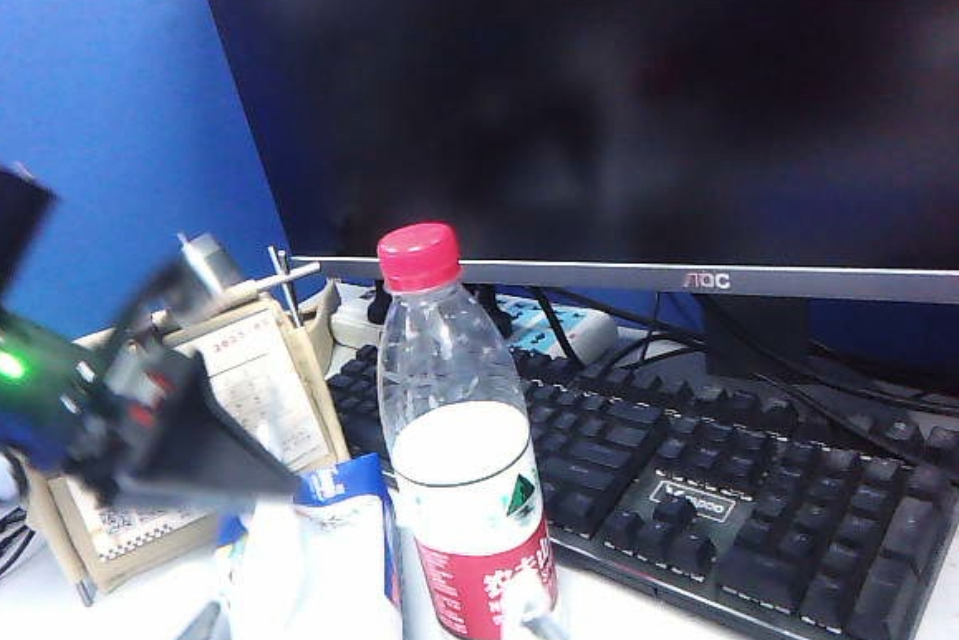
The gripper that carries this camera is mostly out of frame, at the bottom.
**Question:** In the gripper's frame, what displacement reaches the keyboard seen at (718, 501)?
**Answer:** Right 15.1 centimeters, down 20.9 centimeters, forward 23.0 centimeters

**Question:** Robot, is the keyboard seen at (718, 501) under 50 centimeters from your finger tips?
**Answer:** Yep

